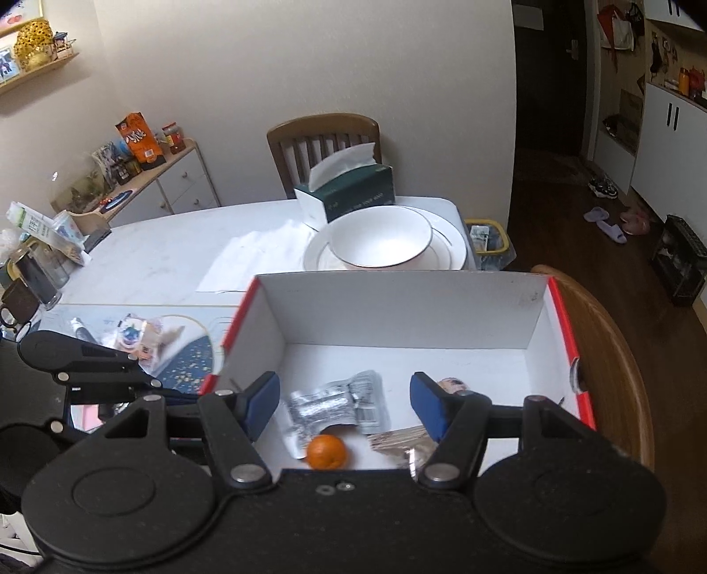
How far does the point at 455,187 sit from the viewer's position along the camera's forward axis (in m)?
1.193

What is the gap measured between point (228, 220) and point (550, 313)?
607 millimetres

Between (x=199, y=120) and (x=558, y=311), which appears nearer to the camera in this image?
(x=558, y=311)

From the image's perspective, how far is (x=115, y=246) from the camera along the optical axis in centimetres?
70.2

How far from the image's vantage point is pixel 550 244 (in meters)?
1.527

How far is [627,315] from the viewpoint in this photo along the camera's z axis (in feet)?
3.651

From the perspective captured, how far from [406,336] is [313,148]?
1.062 metres

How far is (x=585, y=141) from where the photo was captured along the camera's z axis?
202.0cm

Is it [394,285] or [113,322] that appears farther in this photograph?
[113,322]

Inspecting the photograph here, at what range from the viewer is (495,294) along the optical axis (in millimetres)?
273

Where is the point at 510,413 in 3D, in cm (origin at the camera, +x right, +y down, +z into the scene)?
(4.9, 3.3, 8.5)

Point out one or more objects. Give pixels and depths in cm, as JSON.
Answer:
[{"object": "box", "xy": [398, 305], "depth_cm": 30.5}, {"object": "table", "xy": [177, 252], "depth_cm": 59.6}]

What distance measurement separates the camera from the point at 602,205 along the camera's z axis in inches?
66.58

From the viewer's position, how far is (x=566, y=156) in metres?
2.211

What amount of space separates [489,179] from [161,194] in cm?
125.3

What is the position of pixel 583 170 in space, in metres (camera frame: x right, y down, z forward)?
(1.963, -1.084, 2.037)

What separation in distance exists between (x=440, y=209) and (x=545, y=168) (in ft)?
7.515

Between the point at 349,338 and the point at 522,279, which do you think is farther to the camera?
the point at 349,338
